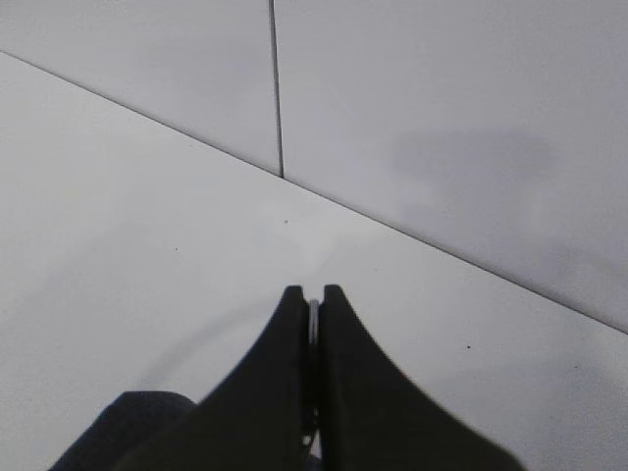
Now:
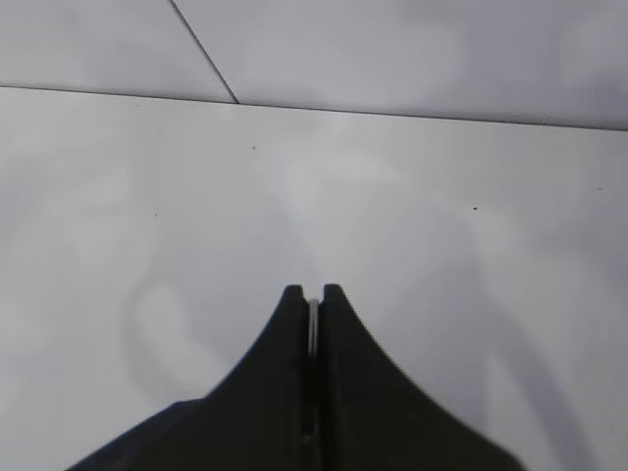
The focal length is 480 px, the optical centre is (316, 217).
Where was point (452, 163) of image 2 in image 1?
[456, 295]
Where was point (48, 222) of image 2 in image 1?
[68, 218]
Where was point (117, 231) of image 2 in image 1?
[134, 249]
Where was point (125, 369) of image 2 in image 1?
[97, 384]
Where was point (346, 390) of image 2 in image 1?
on the gripper
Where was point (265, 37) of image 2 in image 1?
[339, 138]
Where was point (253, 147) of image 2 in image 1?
[285, 220]
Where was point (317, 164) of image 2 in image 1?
[339, 254]
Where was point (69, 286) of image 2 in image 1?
[67, 285]
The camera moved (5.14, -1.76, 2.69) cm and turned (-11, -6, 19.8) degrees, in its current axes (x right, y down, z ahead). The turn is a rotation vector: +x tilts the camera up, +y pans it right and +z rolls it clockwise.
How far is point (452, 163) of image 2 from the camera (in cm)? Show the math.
In image 1: (456, 295)
Lens distortion: small
With the camera's turn undone = (456, 295) rotated by (11, 6, -19.8) degrees = (514, 143)
Disparity in x = 514 − 452 = 62 px
Pixels from centre = 514 − 316 = 198 px
Depth = (focal length × move right − pixels from centre × move ahead) / disparity = (480 × 5.14 − 198 × 2.69) / 62 = (2467.2 − 532.62) / 62 = 1934.58 / 62 = 31.2 cm
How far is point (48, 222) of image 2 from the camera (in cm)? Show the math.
In image 1: (68, 218)
Lens distortion: small
With the camera's turn undone = (68, 218) rotated by (11, 6, -19.8) degrees = (126, 201)
Disparity in x = 126 − 48 = 78 px
Pixels from centre = 126 − 316 = -190 px
Depth = (focal length × move right − pixels from centre × move ahead) / disparity = (480 × 5.14 − (-190) × 2.69) / 78 = (2467.2 − (-511.1)) / 78 = 2978.3 / 78 = 38.2 cm
